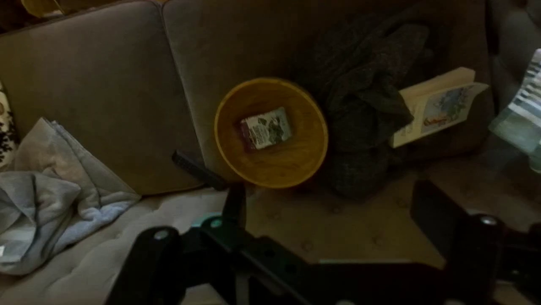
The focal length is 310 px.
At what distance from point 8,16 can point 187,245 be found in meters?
1.284

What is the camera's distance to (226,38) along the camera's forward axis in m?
0.824

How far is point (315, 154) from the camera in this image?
0.765 m

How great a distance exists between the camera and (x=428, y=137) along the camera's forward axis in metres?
0.786

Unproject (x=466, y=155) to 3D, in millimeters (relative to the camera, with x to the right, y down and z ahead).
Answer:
(532, 2, 847)

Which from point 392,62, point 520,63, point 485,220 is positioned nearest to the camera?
point 485,220

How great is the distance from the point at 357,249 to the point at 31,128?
1.008 meters

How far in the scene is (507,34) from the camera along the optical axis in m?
0.708

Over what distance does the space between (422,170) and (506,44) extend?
350mm

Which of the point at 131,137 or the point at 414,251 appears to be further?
the point at 131,137

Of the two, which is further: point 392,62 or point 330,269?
point 392,62

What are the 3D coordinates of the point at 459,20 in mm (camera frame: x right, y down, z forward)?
(438, -315, 727)

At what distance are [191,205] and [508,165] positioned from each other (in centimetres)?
84.1

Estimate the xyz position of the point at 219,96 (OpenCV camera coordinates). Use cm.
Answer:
(-15.1, -16.6, 88.2)

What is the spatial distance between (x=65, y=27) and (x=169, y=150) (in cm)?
46.1

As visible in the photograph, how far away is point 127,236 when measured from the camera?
896 mm

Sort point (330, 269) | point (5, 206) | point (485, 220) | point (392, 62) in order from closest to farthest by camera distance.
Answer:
point (330, 269) → point (485, 220) → point (392, 62) → point (5, 206)

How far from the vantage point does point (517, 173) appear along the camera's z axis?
70.3 centimetres

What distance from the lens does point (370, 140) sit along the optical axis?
2.252 ft

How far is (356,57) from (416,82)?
167mm

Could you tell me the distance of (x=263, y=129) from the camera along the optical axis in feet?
2.666

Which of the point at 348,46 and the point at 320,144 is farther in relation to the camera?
the point at 320,144

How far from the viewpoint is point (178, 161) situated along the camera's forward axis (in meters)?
0.944
